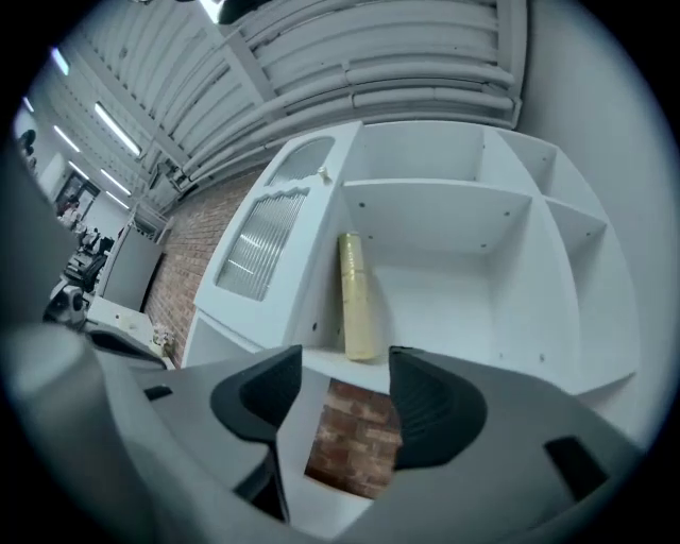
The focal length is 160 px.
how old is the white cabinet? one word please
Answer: unknown
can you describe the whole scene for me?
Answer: a gripper with dark fingertips is in front of a white cabinet with open shelves and a ribbed glass door. a yellowish cylinder-like object stands upright in one of the compartments. behind it there's a brick wall, white pipes along the ceiling, and a workspace with bright strip lights off to the left.
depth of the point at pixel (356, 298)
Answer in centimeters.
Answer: approx. 26.1 cm
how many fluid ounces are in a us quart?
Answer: there are 32 fluid ounces in a us quart.
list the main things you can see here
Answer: white cabinet, yellowish cylinder, gripper jaws, brick wall, ceiling pipes, lights
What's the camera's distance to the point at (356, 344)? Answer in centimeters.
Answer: approx. 22.9 cm
